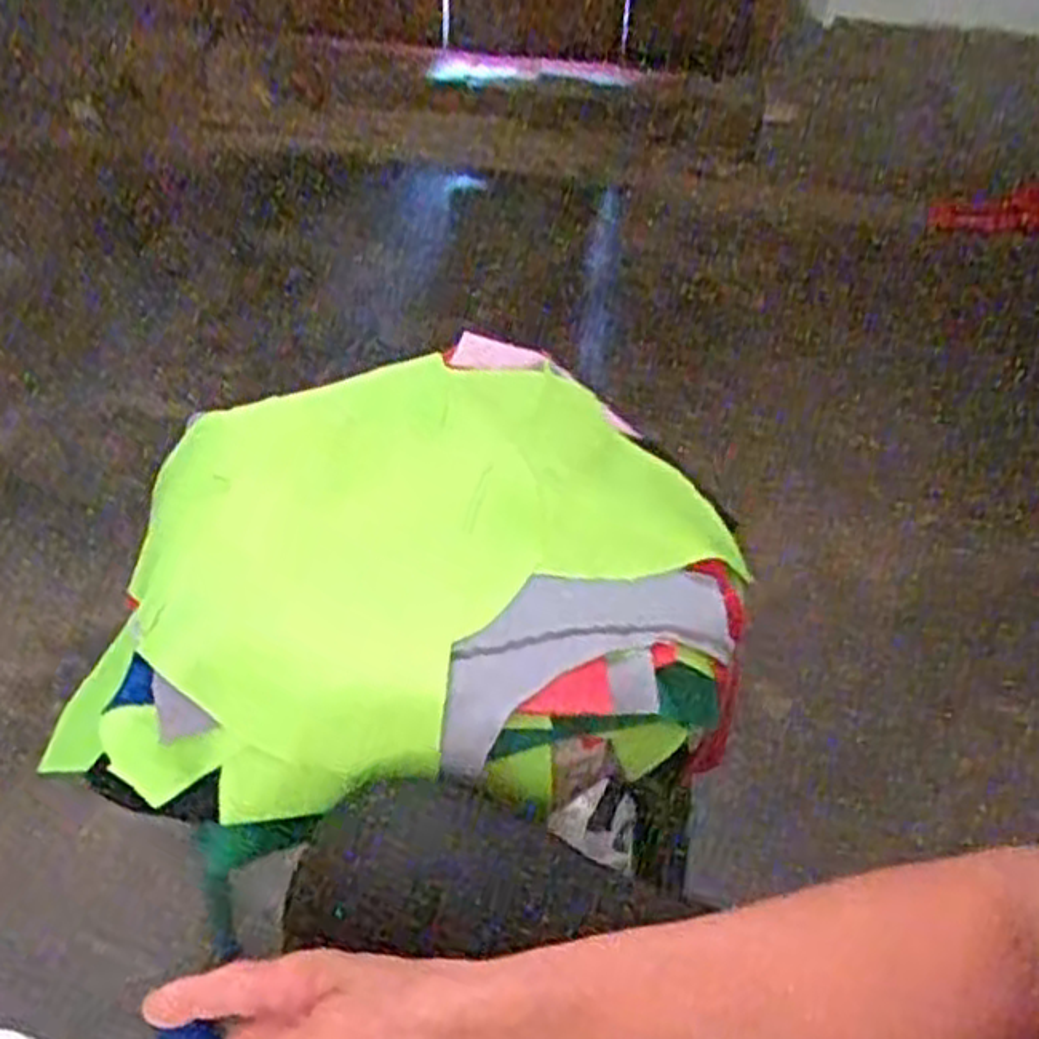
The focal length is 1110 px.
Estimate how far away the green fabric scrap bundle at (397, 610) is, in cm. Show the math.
Opposite edges: (53, 727), (735, 681)
True span: about 41.3 cm
Span in pixels = sqrt((735 - 53)^2 + (727 - 681)^2) = 684 px
Distance from the camera = focal length * true span / span in pixels = 1110 * 41.3 / 684 = 67.0 cm
